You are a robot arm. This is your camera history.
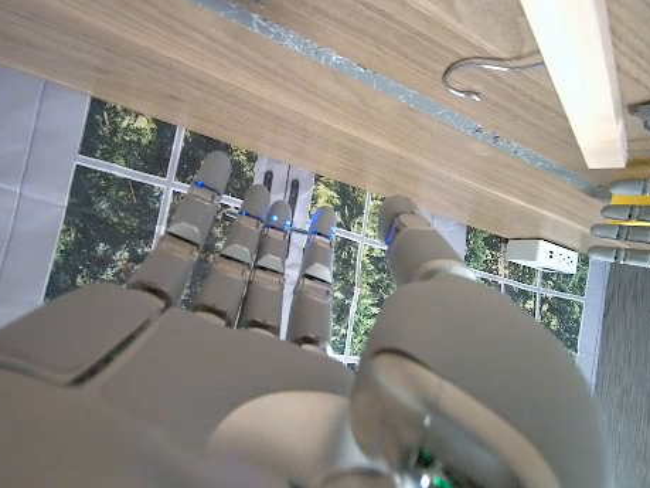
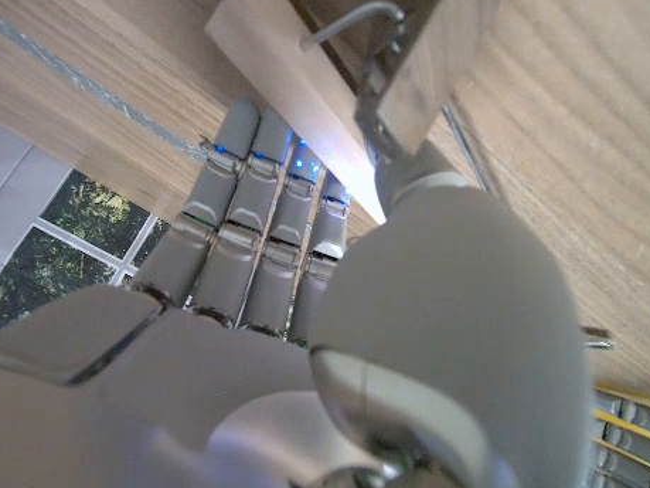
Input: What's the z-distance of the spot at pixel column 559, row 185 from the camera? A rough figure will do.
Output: approx. 0.11 metres
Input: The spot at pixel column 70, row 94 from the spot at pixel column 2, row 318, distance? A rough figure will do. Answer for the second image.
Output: approx. 0.35 metres
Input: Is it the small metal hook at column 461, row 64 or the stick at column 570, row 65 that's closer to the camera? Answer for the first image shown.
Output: the stick
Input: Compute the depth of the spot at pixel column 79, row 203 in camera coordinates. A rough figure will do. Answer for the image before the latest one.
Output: approx. 0.39 metres
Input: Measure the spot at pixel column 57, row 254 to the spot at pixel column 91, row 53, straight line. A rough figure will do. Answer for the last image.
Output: approx. 0.36 metres
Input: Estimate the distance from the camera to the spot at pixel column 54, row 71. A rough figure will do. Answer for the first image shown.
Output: approx. 0.35 metres
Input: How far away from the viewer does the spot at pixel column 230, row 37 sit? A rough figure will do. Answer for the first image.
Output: approx. 0.26 metres
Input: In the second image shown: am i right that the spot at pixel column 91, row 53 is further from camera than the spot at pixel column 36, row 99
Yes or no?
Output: no
